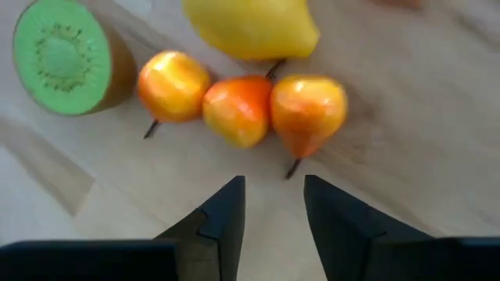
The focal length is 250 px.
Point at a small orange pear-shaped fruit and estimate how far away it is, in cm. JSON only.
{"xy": [308, 96], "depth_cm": 9.6}
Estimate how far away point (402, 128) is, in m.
0.12
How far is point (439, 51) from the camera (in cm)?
10.9
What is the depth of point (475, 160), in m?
0.11
